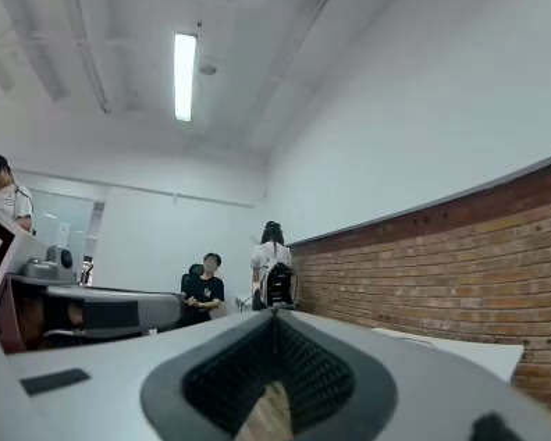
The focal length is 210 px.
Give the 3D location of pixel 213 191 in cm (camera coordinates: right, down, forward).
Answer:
(-104.6, -48.8, 344.8)

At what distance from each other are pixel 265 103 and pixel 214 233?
2131 mm

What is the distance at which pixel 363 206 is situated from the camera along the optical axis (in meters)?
1.483

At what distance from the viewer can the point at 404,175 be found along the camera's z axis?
3.825 ft

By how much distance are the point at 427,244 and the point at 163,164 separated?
3648mm

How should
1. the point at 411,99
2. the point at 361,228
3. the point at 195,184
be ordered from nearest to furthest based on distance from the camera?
1. the point at 411,99
2. the point at 361,228
3. the point at 195,184

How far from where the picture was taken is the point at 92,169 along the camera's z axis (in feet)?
8.935

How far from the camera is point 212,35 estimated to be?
1848 millimetres

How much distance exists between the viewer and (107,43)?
1.672 metres

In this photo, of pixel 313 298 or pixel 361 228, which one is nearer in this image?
pixel 361 228

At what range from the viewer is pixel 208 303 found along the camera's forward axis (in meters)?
2.502

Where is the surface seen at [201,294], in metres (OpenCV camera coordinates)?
(-0.936, 0.940, 2.525)

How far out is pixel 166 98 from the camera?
9.158 ft

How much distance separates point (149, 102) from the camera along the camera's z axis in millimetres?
2865

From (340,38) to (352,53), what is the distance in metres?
0.205

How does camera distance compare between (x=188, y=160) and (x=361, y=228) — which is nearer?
(x=361, y=228)

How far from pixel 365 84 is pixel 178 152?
305.0 centimetres

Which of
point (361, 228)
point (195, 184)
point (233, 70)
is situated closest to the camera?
point (361, 228)

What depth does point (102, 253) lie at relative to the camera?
8.503 ft

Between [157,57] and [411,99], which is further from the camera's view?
[157,57]

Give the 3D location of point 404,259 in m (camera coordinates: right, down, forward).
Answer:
(0.838, 0.261, 1.249)

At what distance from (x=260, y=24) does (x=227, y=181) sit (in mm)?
2429

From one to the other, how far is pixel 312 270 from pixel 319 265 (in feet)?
0.510
